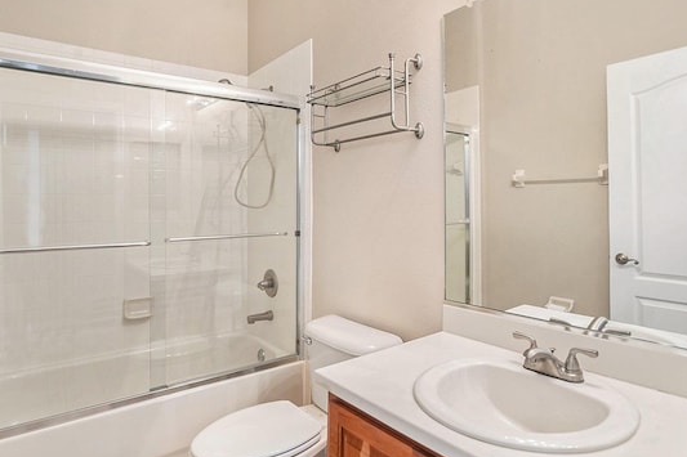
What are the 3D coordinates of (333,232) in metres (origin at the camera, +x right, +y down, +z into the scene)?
(-0.05, 0.02, 2.09)

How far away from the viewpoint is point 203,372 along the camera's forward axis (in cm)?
210

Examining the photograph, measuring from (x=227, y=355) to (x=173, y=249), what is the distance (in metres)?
0.62

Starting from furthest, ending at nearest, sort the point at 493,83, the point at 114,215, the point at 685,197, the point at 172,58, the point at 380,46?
1. the point at 172,58
2. the point at 114,215
3. the point at 380,46
4. the point at 493,83
5. the point at 685,197

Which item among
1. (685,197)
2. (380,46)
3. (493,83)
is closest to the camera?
(685,197)

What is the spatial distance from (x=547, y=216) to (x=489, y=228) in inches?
7.7

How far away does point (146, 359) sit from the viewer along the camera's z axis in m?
2.11

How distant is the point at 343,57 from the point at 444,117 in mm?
723

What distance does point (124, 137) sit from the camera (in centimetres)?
211

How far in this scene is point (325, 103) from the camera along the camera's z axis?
6.85 ft

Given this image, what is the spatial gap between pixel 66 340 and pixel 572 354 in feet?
7.24

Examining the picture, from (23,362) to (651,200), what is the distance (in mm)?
2540

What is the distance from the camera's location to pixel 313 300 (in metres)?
2.27

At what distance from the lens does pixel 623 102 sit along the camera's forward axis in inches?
41.8

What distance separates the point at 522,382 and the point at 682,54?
88 centimetres

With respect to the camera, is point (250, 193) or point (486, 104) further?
point (250, 193)

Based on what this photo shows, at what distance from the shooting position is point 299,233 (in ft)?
7.64

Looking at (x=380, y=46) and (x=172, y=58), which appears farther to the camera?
(x=172, y=58)

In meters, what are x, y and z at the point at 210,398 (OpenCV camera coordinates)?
(-0.62, 0.80, 2.01)

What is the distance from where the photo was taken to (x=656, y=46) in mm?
1004

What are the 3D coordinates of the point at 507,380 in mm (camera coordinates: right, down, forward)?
(432, 401, 1120)

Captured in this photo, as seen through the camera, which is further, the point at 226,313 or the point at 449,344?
the point at 226,313

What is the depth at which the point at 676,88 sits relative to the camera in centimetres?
97
